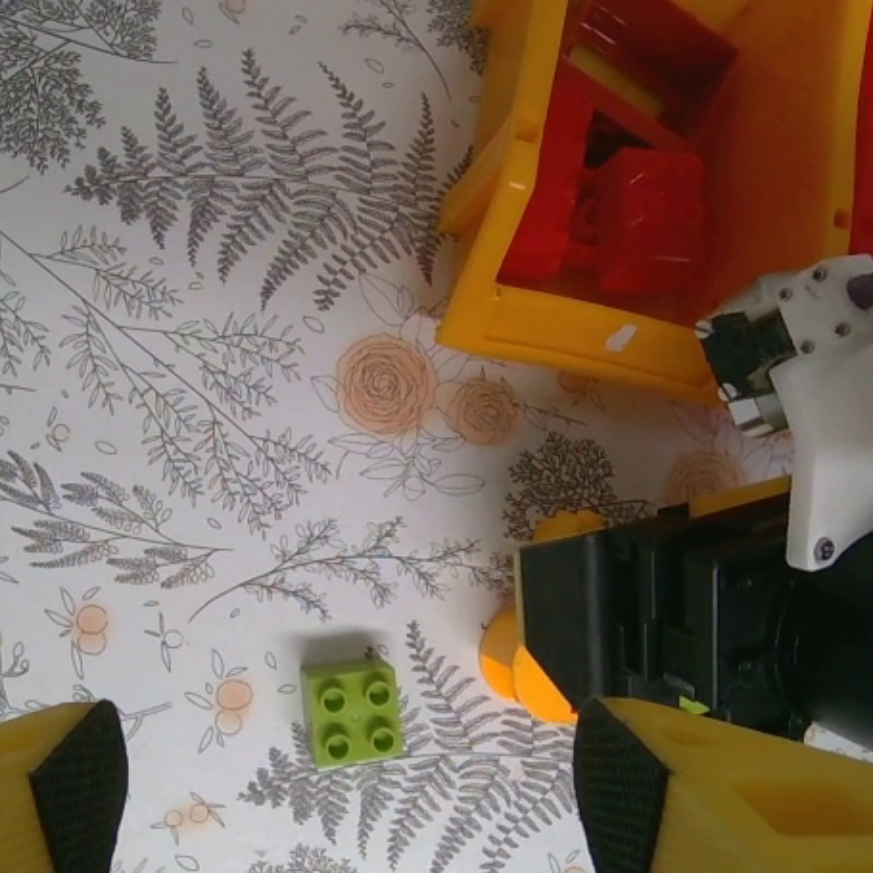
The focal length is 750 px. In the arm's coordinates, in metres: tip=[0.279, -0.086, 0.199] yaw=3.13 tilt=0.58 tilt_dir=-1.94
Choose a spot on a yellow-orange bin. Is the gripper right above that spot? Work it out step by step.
Yellow-orange bin: pixel (778, 135)
Going straight down, the gripper lands at: (231, 602)
Error right in the picture ≈ 0.195 m
Error up in the picture ≈ 0.167 m
Picture right, in the arm's axes = (cos(yaw), sin(yaw)) = (cos(3.13), sin(3.13)) = (-1.000, 0.012)
Picture up, in the arm's axes = (-sin(yaw), cos(yaw)) = (-0.012, -1.000)
Move = error right * picture right + error up * picture up = 0.195 * (-1.000, 0.012) + 0.167 * (-0.012, -1.000) = (-0.197, -0.165) m
Target = tip + move = (0.279, -0.086) + (-0.197, -0.165) = (0.082, -0.251) m
Length of the move = sqrt((-0.197)^2 + (-0.165)^2) = 0.257 m
Lined up (within 0.02 m)? 0.257 >= 0.02, so no
